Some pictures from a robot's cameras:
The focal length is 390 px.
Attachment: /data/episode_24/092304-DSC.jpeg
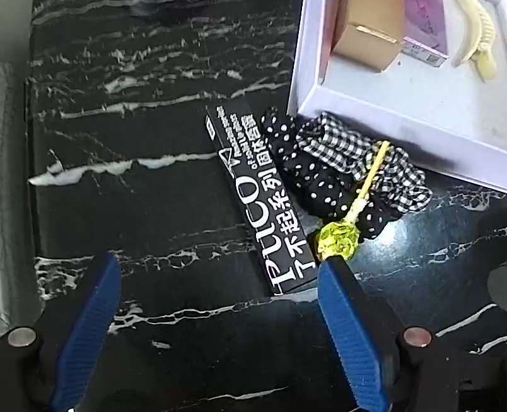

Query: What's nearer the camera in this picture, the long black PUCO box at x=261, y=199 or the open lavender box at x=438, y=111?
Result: The long black PUCO box
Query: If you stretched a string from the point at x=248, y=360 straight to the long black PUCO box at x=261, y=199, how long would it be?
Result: 3.7 inches
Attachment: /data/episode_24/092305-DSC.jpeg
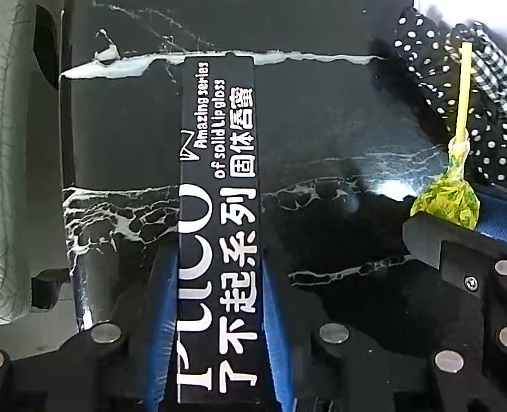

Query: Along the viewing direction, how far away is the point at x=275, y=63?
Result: 6.2 inches
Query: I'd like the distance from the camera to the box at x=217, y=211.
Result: 4.6 inches
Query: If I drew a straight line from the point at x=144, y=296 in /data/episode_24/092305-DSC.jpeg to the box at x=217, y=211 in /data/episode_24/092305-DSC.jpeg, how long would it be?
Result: 1.4 inches
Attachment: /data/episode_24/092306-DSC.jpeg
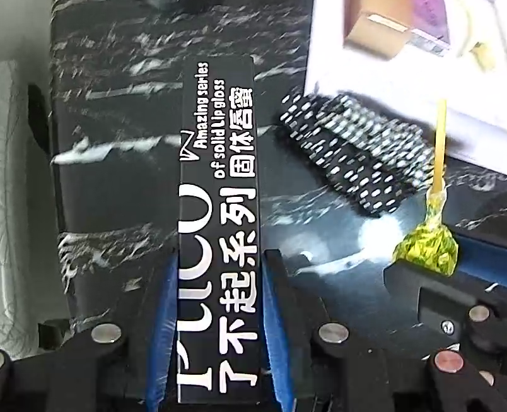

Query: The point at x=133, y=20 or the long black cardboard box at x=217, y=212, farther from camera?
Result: The point at x=133, y=20
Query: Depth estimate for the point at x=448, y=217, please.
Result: 10.3 inches
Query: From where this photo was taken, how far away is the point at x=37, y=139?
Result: 25.8 inches
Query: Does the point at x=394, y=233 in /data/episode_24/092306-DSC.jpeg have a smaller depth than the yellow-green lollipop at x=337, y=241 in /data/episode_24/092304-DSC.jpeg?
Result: No
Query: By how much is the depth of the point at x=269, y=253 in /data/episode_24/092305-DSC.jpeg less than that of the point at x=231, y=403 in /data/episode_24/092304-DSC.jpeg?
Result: 3.5 inches
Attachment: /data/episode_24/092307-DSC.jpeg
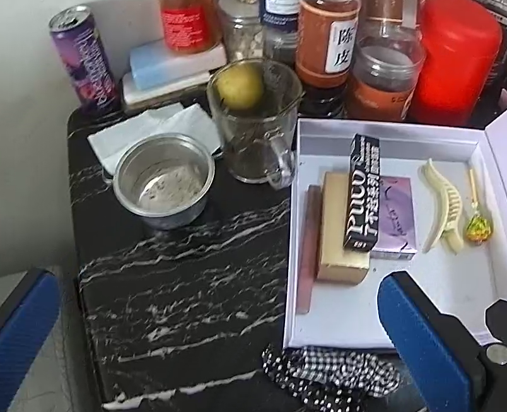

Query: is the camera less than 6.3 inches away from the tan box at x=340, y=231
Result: No
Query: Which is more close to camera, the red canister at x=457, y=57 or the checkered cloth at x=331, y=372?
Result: The checkered cloth
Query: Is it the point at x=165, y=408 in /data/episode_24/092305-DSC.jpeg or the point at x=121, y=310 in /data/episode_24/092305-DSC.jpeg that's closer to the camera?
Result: The point at x=121, y=310 in /data/episode_24/092305-DSC.jpeg
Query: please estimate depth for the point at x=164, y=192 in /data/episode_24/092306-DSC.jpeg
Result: 8.9 inches
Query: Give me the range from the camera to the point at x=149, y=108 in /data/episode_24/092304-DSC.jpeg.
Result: 9.3 inches
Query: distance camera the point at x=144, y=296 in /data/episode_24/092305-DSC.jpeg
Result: 3.7 inches
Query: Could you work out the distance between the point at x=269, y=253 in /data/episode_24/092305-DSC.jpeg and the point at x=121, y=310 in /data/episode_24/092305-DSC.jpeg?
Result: 1.9 inches
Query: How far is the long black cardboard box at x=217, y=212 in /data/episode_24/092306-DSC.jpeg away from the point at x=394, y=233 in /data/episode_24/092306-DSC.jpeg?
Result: 6.7 inches
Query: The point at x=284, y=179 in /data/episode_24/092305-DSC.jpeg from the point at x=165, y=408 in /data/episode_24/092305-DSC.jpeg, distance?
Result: 4.0 inches
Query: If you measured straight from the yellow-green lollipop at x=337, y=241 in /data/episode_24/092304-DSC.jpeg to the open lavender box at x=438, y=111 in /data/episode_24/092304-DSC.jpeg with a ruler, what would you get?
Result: 5.7 inches
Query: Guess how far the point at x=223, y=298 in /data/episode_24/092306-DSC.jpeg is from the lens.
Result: 4.4 inches
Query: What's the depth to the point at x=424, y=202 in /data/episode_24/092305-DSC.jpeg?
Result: 5.4 inches
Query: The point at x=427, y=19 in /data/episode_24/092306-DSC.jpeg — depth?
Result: 11.1 inches
